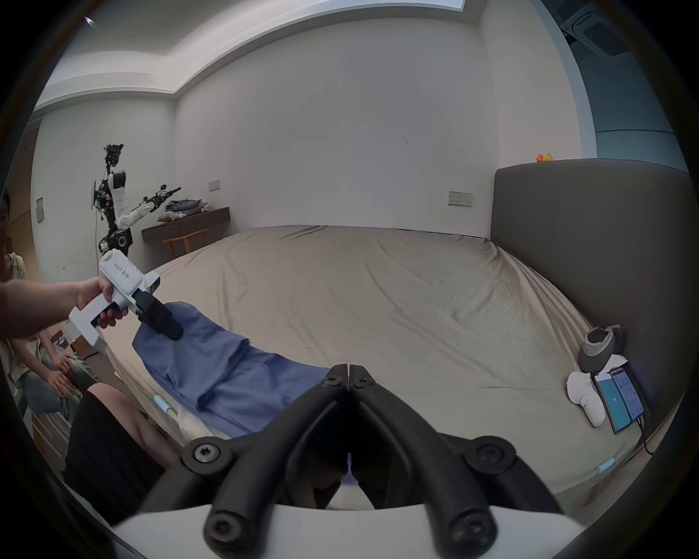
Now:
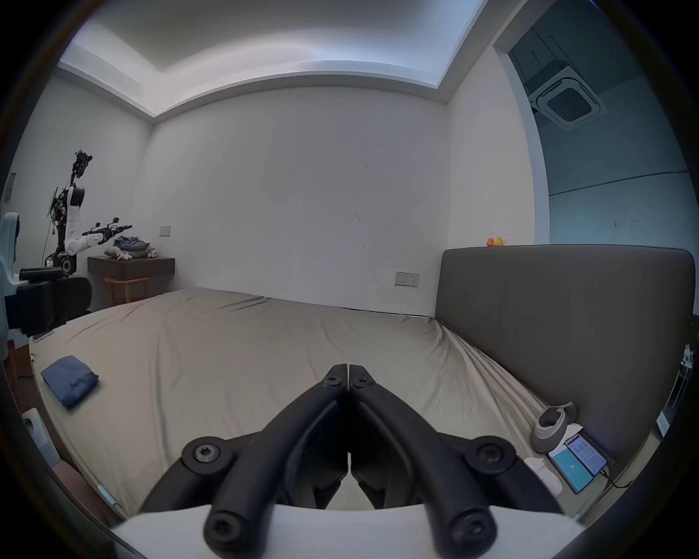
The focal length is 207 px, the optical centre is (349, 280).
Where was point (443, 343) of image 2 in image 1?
[498, 259]
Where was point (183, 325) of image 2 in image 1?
[246, 256]
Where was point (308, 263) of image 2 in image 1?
[360, 188]
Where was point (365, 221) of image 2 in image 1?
[412, 142]
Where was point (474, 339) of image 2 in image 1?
[528, 257]
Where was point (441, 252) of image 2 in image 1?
[493, 171]
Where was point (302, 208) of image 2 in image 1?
[347, 137]
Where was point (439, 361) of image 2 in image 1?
[493, 273]
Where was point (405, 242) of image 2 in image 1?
[455, 161]
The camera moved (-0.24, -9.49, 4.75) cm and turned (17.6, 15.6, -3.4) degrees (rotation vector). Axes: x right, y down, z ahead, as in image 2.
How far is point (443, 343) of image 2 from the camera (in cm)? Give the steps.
In image 1: (498, 259)
Lens distortion: too large to triangulate
Estimated depth ≈ 92.6 cm
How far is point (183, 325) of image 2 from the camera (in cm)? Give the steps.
In image 1: (246, 256)
Lens distortion: too large to triangulate
Estimated depth ≈ 74.1 cm
